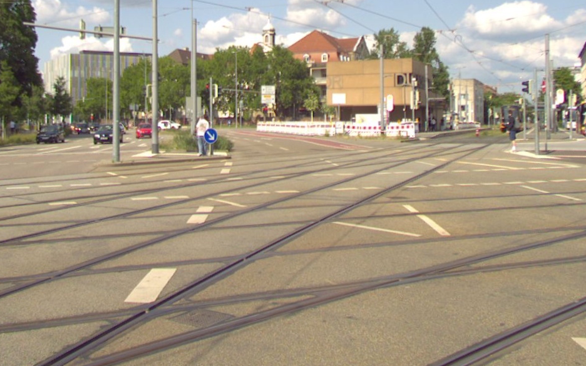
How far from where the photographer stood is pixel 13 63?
63007 millimetres

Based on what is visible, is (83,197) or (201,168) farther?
(201,168)

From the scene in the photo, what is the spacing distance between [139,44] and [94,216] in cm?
1947

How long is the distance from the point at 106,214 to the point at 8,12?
60200 mm

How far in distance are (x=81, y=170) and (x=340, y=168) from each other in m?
9.48

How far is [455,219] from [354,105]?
5780cm

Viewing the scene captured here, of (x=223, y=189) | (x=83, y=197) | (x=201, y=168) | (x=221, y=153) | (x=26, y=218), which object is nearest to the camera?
(x=26, y=218)

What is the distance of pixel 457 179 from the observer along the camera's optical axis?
17.7 m

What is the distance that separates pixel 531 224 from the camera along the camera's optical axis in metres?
9.77

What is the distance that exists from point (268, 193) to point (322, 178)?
4.30m

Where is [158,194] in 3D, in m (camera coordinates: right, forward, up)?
(-3.01, 13.84, -0.27)

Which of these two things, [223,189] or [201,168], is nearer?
[223,189]

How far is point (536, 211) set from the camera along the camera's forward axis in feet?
38.4

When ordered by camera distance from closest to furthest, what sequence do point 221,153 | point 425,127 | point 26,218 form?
point 26,218, point 221,153, point 425,127

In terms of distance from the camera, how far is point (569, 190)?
15.2 m

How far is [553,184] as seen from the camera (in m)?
16.6

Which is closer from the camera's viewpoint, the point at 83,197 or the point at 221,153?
the point at 83,197

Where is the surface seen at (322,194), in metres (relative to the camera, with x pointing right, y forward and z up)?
(0.62, 14.14, -0.23)

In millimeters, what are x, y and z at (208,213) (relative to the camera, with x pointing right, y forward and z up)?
(-1485, 10918, -522)

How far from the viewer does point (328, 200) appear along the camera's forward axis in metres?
12.8

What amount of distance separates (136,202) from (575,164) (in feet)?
58.9

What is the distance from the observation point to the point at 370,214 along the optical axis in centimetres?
1090

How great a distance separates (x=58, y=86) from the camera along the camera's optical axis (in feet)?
222
